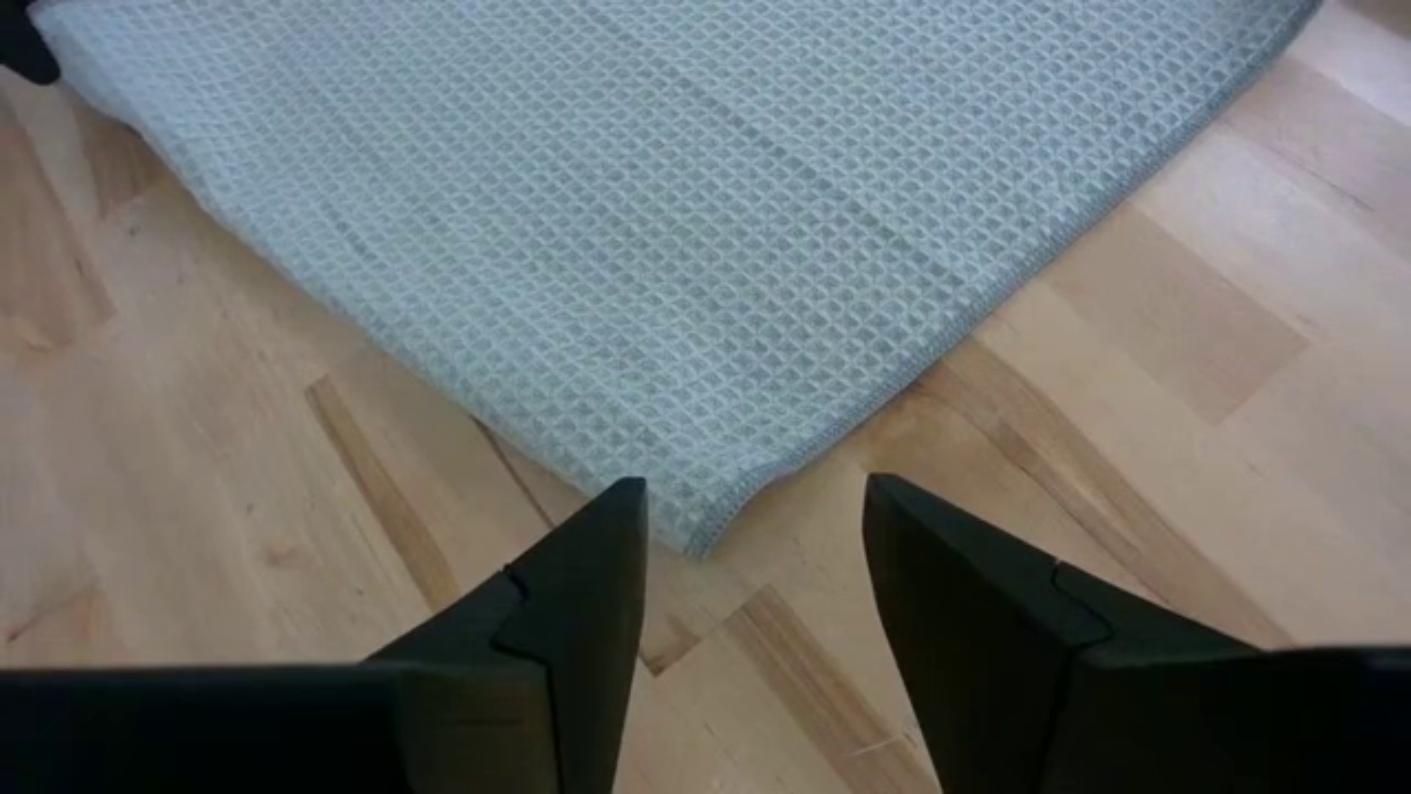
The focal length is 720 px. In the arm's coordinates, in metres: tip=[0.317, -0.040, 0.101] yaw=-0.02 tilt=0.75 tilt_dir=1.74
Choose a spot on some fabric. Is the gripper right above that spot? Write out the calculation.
Fabric: pixel (669, 212)
Spot straight below the gripper: (801, 593)
Gap right in the picture ≈ -0.042 m
Gap up in the picture ≈ 0.133 m
Picture right, in the arm's axes = (cos(yaw), sin(yaw)) = (cos(-0.02), sin(-0.02)) = (1.000, -0.020)
Picture up, in the arm's axes = (-sin(yaw), cos(yaw)) = (0.020, 1.000)
Move = gap right × picture right + gap up × picture up = -0.042 × (1.000, -0.020) + 0.133 × (0.020, 1.000) = (-0.039, 0.134) m
Goal = tip + move = (0.317, -0.040) + (-0.039, 0.134) = (0.278, 0.094) m
Length of the move = √((-0.039)² + 0.134²) = 0.140 m
Lined up (within 0.02 m)? 0.140 ≥ 0.02, so no
